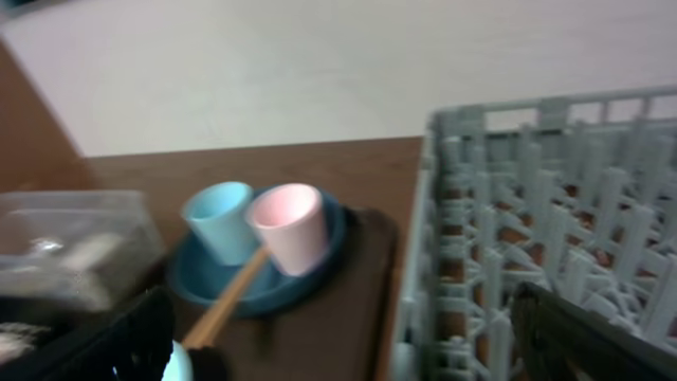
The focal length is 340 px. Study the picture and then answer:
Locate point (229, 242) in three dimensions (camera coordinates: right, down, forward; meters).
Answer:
(-0.122, 0.062, 0.394)

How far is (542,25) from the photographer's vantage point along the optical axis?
481mm

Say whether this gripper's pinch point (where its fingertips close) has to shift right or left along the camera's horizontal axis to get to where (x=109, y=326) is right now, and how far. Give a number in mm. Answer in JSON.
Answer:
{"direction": "left", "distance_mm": 46}

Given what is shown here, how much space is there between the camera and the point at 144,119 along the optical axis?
0.82 m

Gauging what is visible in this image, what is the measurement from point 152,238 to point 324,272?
0.26m

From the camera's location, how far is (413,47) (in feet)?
1.80

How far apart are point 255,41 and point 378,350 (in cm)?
55.6

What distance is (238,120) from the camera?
736 mm

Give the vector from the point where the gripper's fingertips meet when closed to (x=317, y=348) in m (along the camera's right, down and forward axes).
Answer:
(-0.016, 0.111, 0.217)

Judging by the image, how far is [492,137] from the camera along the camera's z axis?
0.46 metres

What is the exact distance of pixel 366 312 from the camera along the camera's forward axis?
1.088 ft

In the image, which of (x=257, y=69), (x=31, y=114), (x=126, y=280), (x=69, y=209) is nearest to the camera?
(x=126, y=280)

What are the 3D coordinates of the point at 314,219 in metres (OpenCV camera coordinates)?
(-0.021, 0.031, 0.347)

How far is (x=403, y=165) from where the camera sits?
0.56 meters

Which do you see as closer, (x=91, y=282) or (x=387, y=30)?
(x=91, y=282)

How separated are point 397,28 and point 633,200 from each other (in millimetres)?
389

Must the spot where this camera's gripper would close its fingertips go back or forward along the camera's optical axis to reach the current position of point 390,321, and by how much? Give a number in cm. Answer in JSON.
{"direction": "forward", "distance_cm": 22.3}

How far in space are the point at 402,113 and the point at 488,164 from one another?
199mm

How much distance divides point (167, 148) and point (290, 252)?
0.65 m

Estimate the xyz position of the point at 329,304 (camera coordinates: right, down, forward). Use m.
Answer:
(-0.006, 0.118, 0.350)

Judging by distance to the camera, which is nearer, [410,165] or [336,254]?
[336,254]

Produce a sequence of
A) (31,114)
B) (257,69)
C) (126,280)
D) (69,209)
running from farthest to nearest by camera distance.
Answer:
(31,114) → (257,69) → (69,209) → (126,280)

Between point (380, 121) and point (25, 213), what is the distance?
627mm

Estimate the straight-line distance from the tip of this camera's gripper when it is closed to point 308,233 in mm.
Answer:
253

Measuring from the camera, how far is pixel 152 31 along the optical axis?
680mm

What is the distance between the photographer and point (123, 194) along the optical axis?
0.46 meters

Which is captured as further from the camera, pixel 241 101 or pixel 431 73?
pixel 241 101
